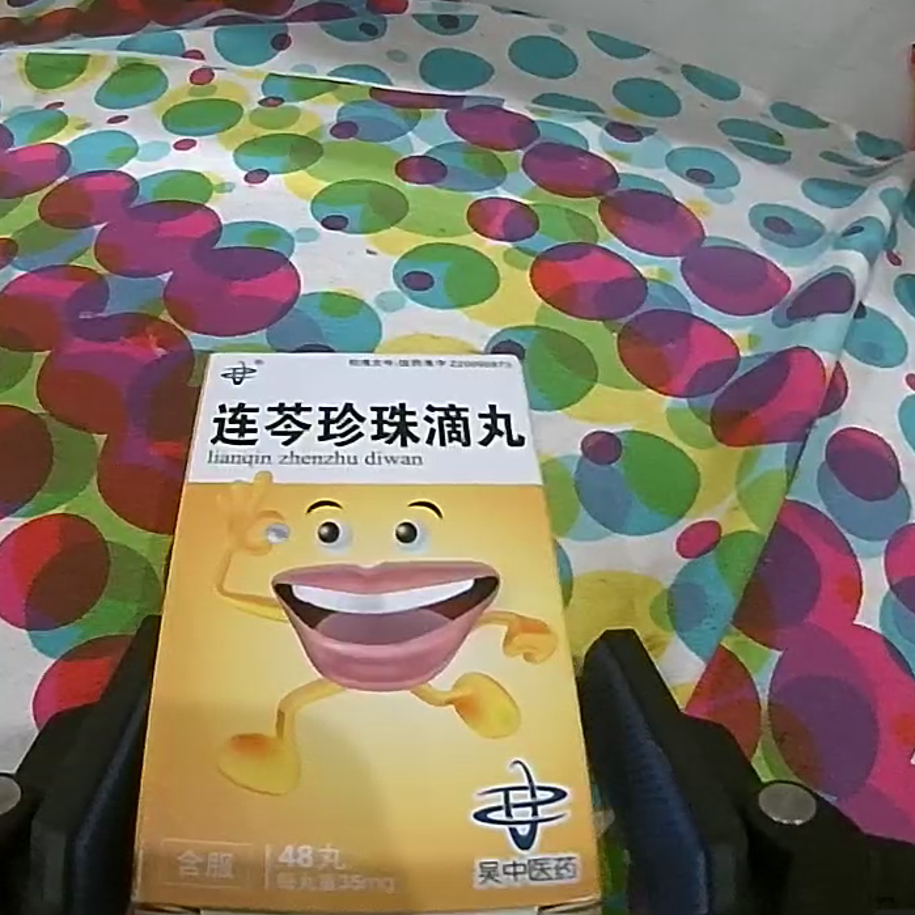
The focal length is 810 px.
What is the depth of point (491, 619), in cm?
9.6
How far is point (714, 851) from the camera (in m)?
0.068
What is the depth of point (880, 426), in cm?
16.2
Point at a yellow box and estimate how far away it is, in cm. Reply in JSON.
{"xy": [367, 763], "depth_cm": 8.4}
